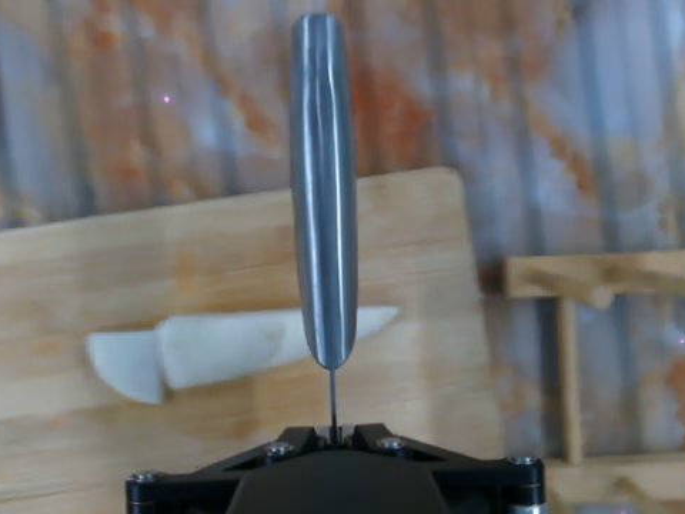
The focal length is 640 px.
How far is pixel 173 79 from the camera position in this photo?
1.185 ft

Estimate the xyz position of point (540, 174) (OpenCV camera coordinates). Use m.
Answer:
(0.107, -0.046, 0.361)

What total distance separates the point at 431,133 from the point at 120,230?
0.570ft

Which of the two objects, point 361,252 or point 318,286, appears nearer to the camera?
point 318,286

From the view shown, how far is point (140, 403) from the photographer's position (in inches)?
13.68

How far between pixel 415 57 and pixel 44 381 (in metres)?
0.262

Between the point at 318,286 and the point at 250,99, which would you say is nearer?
the point at 318,286

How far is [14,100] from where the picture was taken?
36.3 cm

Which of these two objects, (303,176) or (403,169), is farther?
(403,169)

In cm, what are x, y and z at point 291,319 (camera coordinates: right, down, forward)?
(-2.5, 2.9, 33.0)

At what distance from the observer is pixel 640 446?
36.4cm

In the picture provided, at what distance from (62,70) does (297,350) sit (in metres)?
0.199

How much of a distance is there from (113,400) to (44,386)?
3.7cm

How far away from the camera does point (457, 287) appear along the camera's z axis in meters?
0.343

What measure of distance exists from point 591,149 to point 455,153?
0.073m

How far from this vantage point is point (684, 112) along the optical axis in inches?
14.06

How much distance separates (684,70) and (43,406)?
15.11 inches

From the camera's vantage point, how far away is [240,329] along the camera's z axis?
0.324 m

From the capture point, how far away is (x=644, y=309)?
361mm

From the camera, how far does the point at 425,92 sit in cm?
36.0

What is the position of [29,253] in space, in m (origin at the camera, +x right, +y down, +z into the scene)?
(-0.164, -0.002, 0.348)
